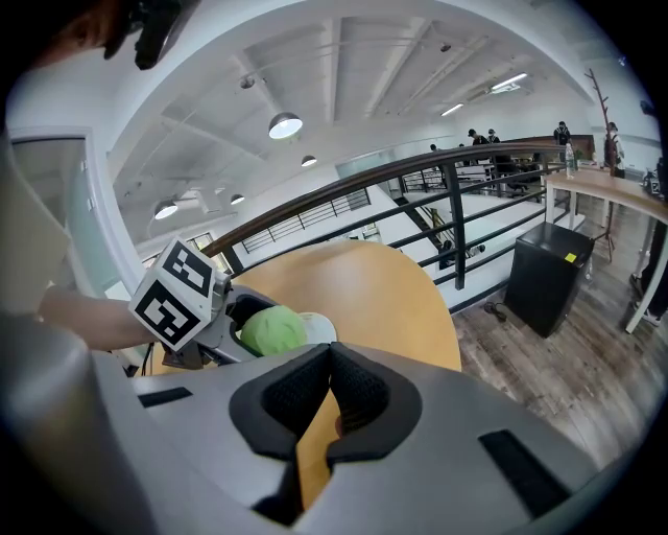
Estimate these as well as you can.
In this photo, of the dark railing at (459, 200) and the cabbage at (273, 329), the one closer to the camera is the cabbage.
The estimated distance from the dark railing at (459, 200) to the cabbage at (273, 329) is 1041 mm.
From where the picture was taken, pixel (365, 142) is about 5167 mm away.
